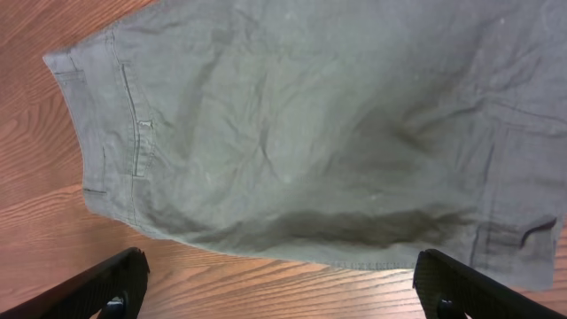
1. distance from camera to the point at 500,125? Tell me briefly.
8.9 inches.
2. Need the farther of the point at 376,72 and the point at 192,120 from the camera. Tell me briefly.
The point at 192,120, by depth.
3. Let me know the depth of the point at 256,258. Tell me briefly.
It's about 13.7 inches away.
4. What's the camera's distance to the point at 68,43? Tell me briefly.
13.9 inches or so.
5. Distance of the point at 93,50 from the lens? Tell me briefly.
Its depth is about 13.5 inches.
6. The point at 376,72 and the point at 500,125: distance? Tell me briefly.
About 4.1 inches, straight-line.
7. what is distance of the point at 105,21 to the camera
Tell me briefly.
Its depth is about 12.8 inches.
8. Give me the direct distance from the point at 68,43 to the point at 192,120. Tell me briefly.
The distance is about 7.7 inches.
